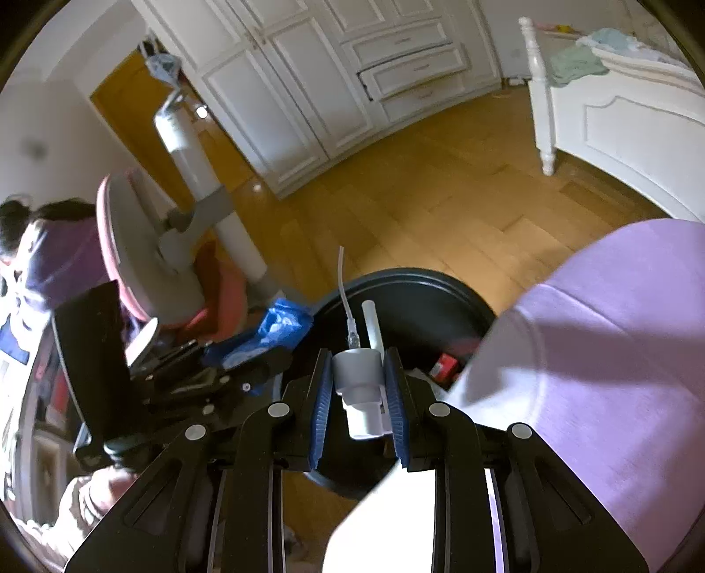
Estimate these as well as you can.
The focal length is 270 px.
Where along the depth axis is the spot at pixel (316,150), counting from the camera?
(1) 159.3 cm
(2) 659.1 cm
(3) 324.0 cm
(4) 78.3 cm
(1) 159.3 cm

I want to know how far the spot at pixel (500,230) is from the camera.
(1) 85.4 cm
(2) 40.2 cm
(1) 85.4 cm

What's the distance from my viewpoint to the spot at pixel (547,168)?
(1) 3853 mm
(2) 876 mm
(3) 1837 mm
(2) 876 mm

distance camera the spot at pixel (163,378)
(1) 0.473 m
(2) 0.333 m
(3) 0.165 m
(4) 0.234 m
(3) 0.165 m

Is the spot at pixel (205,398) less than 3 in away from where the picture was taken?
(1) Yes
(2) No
(2) No

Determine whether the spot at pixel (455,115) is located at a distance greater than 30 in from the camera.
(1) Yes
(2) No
(1) Yes

